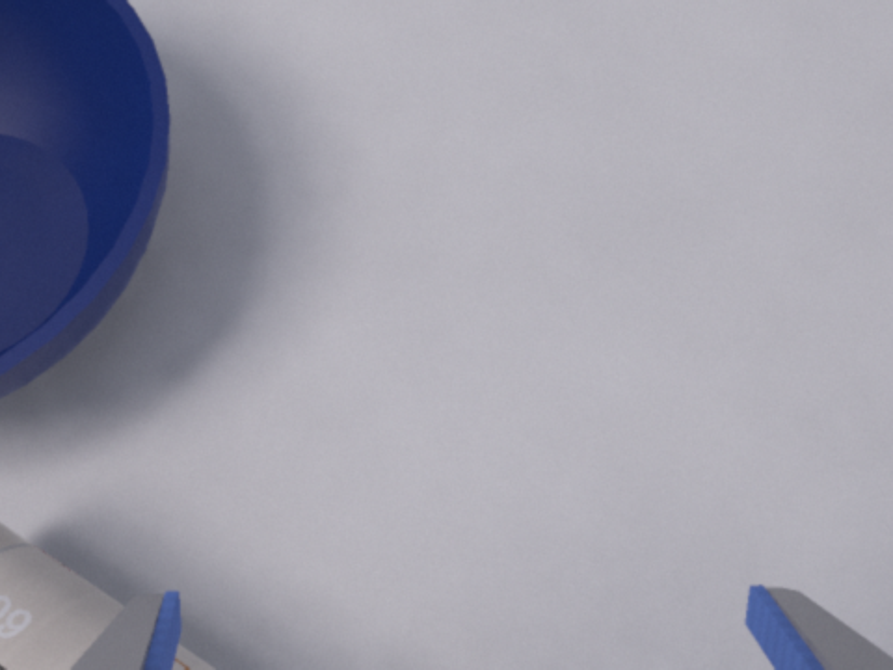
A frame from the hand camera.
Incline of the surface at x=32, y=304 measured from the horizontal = 2 deg
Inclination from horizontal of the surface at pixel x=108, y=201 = 42 deg
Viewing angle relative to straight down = 24 deg
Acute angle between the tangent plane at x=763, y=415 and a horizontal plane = 0 deg
